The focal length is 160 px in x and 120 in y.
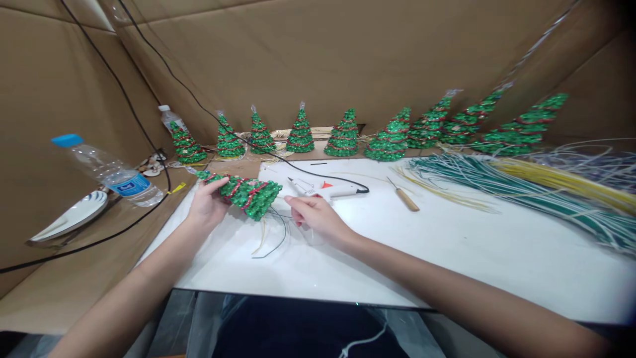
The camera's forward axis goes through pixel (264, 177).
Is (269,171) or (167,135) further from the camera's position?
(167,135)

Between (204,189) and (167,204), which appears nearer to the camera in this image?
(204,189)

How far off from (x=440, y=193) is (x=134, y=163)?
77.5cm

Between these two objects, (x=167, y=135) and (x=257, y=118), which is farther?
(x=167, y=135)

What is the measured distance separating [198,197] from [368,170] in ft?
1.378

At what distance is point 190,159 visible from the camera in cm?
53.4

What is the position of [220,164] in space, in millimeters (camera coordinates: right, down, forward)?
(-146, -58, 516)

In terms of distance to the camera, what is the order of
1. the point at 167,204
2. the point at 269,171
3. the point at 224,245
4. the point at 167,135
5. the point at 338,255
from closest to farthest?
the point at 338,255
the point at 224,245
the point at 167,204
the point at 269,171
the point at 167,135

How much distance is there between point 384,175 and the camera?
1.284ft

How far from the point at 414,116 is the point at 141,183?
0.951 meters

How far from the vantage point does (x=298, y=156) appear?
1.688 feet

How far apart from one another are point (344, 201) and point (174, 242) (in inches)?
12.78

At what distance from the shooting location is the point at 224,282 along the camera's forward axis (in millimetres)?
228

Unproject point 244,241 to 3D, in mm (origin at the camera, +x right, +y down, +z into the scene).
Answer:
(-36, 149, 279)

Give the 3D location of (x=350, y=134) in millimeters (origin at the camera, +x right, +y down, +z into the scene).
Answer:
(241, -165, 441)

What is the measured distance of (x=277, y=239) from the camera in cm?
27.6

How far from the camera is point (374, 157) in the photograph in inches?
17.84

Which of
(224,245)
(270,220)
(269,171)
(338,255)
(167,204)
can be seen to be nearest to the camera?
(338,255)

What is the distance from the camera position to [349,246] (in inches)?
7.90

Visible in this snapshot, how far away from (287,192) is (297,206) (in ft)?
0.457

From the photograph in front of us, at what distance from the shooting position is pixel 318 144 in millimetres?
579

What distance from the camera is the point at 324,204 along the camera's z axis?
0.241 meters

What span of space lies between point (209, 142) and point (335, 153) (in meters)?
0.502
